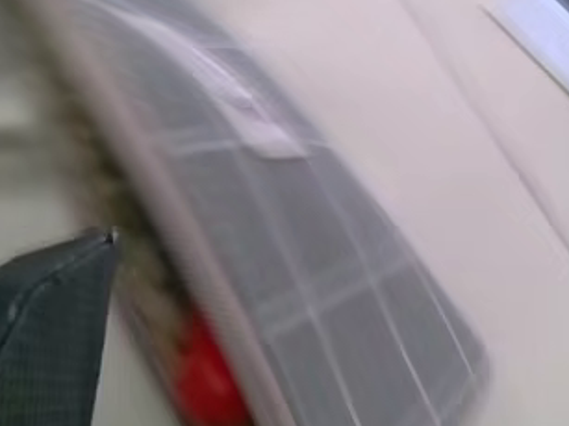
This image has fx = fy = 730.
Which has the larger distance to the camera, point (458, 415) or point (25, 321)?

point (458, 415)

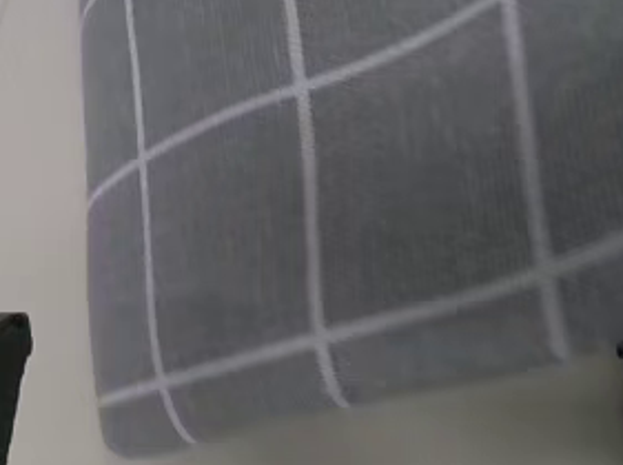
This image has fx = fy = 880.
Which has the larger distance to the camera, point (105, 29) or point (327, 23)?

point (105, 29)

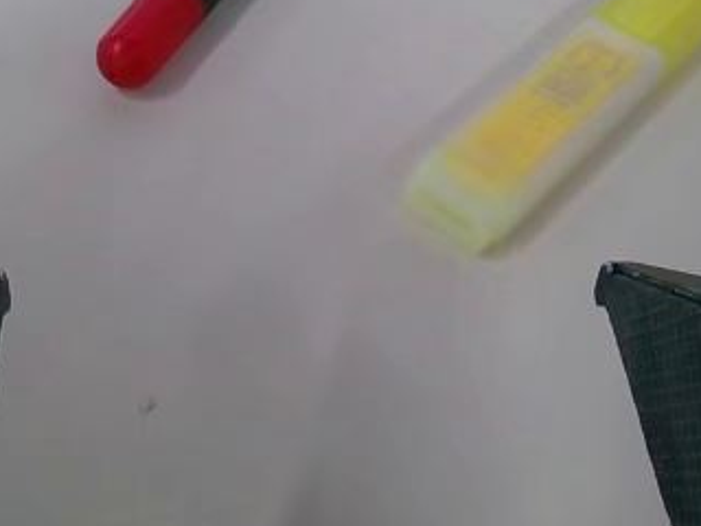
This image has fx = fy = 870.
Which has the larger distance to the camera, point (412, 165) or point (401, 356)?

point (412, 165)

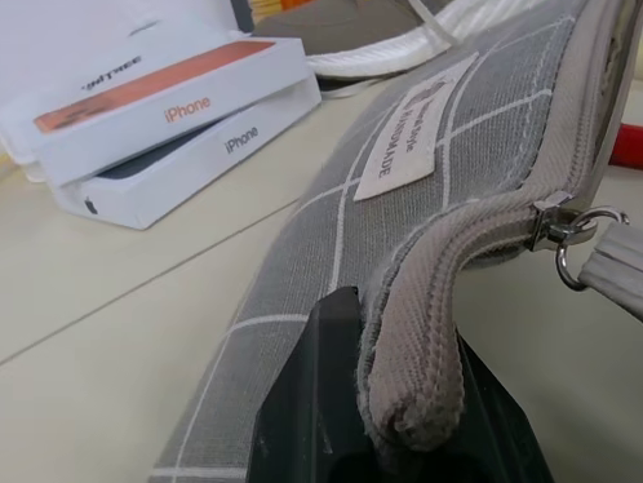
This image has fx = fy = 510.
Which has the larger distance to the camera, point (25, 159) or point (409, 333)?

point (25, 159)

